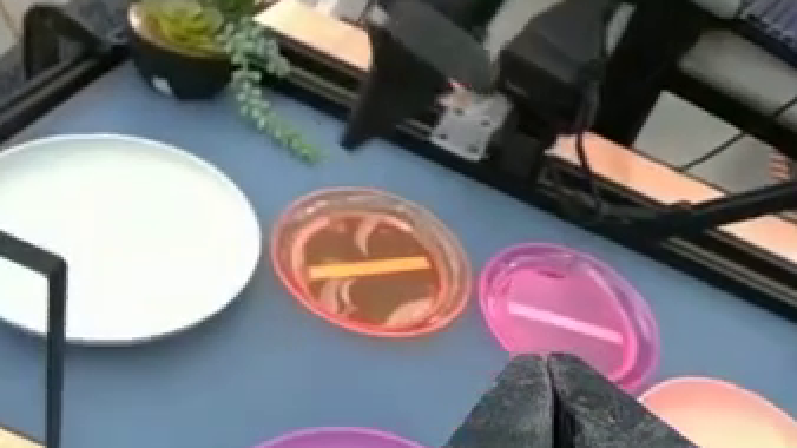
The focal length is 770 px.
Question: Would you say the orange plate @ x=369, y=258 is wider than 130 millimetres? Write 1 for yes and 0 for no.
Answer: 1

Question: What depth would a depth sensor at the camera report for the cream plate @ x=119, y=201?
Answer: The camera is 559 millimetres from the cream plate @ x=119, y=201.

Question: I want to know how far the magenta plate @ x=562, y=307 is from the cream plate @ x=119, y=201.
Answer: ~356 millimetres

